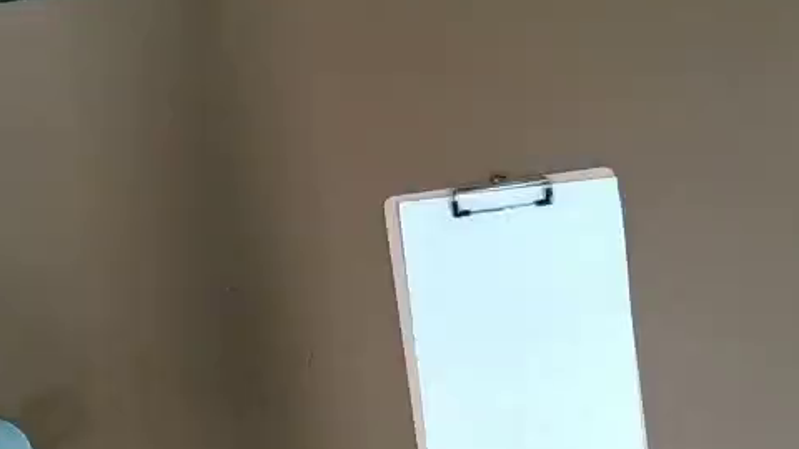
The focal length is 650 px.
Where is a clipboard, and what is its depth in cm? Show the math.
Location: (511, 265)
Endpoints: (405, 353), (631, 323)
Apparent span = √((631 − 405)² + (353 − 323)²) = 228 px
Physical span ≈ 22.1 cm
Distance = focal length × physical span ÷ apparent span = 650 × 22.1 ÷ 228 = 63.0 cm
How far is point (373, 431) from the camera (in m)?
0.625
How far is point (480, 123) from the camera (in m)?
0.616
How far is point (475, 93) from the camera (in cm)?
61.5
